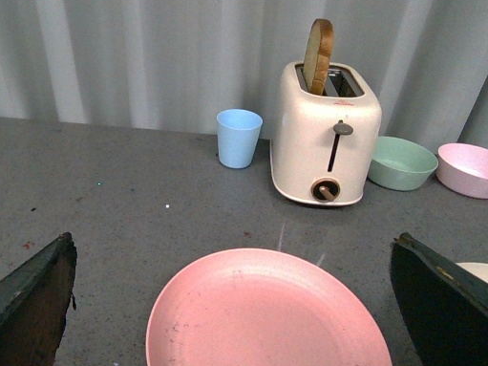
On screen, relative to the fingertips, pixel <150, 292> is lower.
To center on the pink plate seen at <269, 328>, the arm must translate right.
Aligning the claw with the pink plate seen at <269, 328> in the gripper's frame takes 6.7 centimeters right and 27.3 centimeters down.
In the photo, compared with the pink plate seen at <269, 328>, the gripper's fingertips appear higher.
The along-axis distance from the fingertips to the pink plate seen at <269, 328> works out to 18.1 centimeters.
